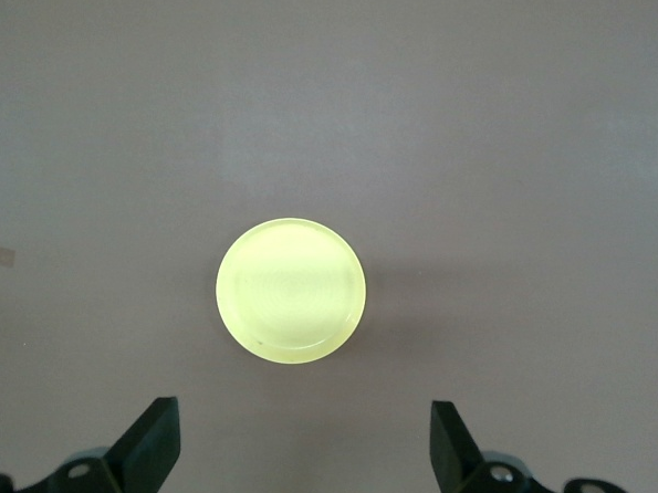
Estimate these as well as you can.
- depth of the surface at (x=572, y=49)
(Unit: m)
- I'd say 0.516 m.
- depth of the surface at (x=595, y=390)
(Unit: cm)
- Roughly 56.5 cm from the viewpoint.
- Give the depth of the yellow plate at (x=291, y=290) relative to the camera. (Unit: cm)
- Somewhere near 54.8 cm.
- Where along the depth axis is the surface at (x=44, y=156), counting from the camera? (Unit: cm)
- Estimated at 52.8 cm.
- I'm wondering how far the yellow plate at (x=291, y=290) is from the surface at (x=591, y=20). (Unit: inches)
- Looks like 19.4 in.
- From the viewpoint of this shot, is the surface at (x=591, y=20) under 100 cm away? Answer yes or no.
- yes
